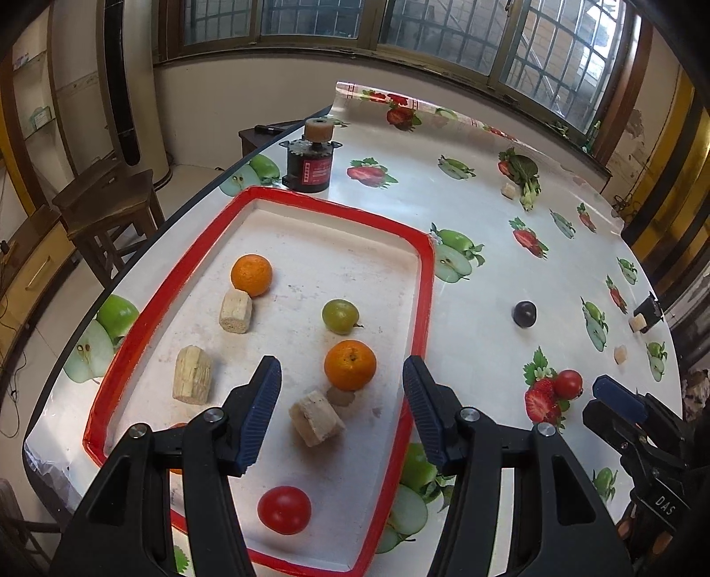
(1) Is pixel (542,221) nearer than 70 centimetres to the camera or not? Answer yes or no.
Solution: yes
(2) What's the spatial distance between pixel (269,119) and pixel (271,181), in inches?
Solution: About 51.6 inches, straight-line.
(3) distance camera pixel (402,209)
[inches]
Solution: Maybe 13.1 inches.
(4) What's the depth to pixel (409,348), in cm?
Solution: I'd estimate 21.8 centimetres.
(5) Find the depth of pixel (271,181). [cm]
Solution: The camera is 32.8 centimetres from pixel (271,181).
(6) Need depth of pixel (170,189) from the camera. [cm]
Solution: Approximately 150.0 centimetres.
